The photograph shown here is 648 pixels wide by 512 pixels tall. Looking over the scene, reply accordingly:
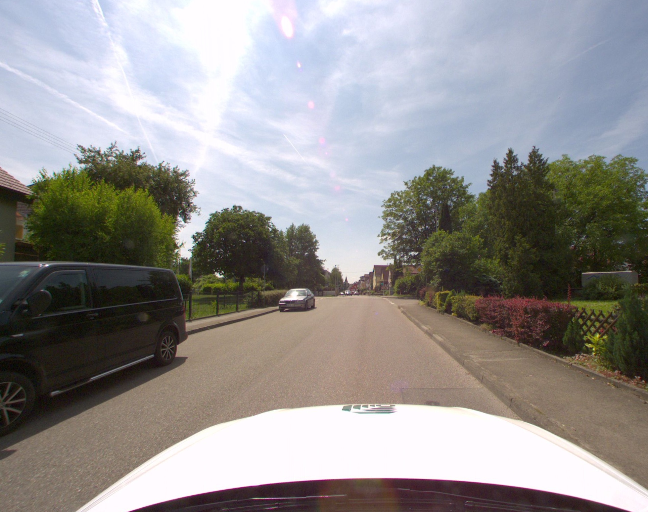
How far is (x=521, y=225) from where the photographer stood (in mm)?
21139

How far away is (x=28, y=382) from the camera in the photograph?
13.4 feet

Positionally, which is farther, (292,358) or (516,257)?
(516,257)

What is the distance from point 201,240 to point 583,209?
3599 centimetres

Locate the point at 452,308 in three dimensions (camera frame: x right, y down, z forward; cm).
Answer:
(508, 202, 1216)

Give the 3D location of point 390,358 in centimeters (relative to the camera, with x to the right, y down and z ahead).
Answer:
(137, 207, 640)

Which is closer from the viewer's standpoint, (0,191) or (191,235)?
(0,191)

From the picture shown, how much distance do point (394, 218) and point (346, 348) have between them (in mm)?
35786

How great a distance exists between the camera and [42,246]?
17.3 m

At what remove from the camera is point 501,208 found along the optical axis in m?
21.9

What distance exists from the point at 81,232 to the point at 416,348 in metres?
16.2

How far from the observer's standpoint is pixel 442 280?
16.2m

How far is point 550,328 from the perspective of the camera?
5.70 metres

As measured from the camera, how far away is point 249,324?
538 inches

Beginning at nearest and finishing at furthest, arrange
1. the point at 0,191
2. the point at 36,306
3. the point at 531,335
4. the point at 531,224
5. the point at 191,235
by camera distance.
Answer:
the point at 36,306 → the point at 531,335 → the point at 0,191 → the point at 531,224 → the point at 191,235

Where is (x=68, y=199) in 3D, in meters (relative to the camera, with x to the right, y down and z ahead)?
(-10.90, -2.34, 15.87)

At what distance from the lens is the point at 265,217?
121 ft

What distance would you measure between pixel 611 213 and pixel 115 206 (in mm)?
33645

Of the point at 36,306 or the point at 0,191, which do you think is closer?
the point at 36,306

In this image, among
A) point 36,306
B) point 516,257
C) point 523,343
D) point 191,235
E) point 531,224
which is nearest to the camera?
point 36,306

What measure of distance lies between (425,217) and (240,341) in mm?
38046

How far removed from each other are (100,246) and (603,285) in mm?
26485

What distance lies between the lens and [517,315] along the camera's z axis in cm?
654
